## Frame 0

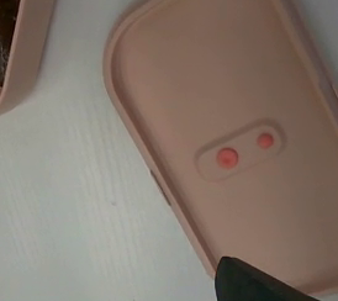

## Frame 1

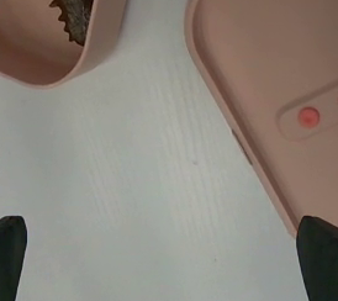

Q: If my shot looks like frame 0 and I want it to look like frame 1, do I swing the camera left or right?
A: left
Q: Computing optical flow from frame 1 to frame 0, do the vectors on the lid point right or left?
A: left
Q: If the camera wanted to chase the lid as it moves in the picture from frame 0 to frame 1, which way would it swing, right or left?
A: right
